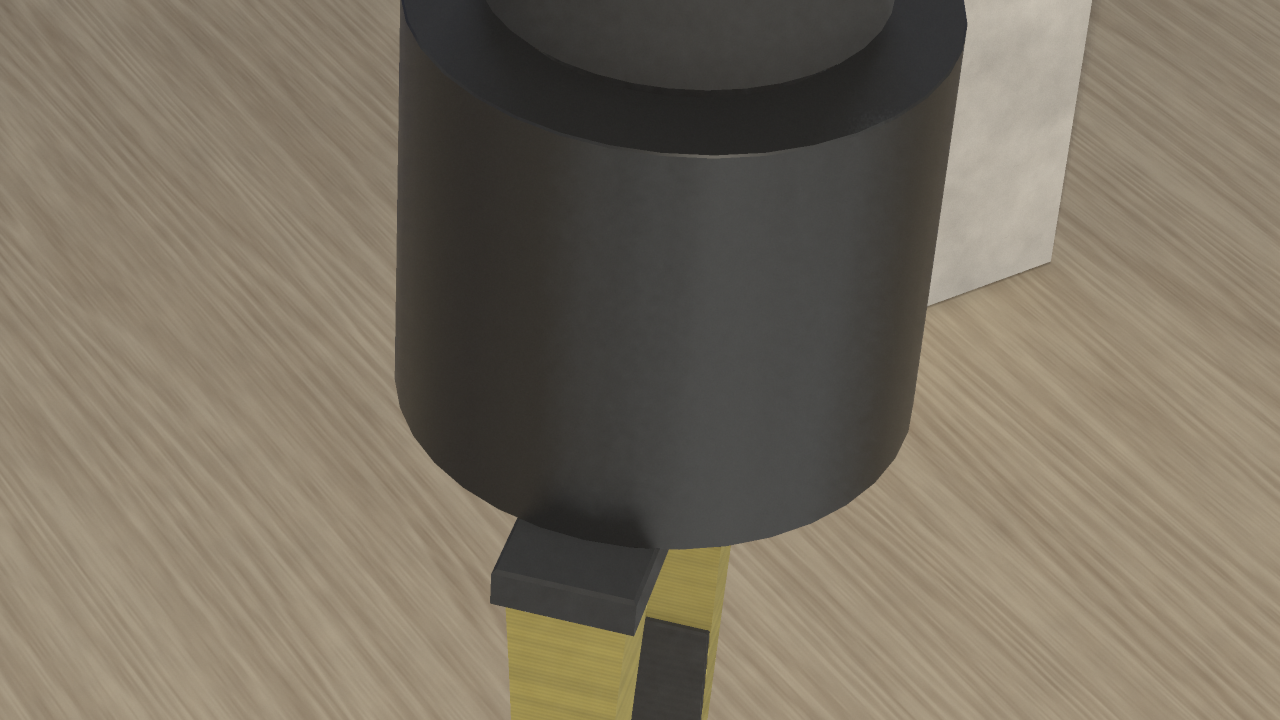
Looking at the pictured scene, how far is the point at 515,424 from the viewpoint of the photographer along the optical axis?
398 millimetres

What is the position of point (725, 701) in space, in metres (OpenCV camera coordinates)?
(0.051, 0.205, 1.924)

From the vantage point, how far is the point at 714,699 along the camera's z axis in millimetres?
1925

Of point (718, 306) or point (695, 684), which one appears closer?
point (718, 306)

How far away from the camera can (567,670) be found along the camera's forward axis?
40.9 cm

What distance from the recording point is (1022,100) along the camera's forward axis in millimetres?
2186

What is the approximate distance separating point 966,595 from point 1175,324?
0.343m

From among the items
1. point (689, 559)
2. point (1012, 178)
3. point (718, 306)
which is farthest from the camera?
point (1012, 178)

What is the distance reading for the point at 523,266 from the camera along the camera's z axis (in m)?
0.383

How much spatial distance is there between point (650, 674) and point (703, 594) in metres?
0.019

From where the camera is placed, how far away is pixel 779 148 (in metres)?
0.369

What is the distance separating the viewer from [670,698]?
50.4 cm

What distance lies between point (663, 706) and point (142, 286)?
1.760m

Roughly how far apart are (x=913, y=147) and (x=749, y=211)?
0.077 ft

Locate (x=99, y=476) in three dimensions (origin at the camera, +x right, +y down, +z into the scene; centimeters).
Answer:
(-34.8, 7.5, 206.1)

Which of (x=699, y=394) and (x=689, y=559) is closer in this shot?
(x=699, y=394)

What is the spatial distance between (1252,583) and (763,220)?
171.1 cm

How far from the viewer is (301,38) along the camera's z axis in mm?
2496

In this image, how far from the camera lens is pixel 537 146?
371mm

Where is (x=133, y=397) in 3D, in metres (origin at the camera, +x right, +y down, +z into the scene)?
(-0.336, 0.025, 2.128)

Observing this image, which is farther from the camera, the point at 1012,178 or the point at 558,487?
the point at 1012,178

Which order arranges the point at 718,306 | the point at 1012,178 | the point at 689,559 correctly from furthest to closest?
1. the point at 1012,178
2. the point at 689,559
3. the point at 718,306

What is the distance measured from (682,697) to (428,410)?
0.109 metres
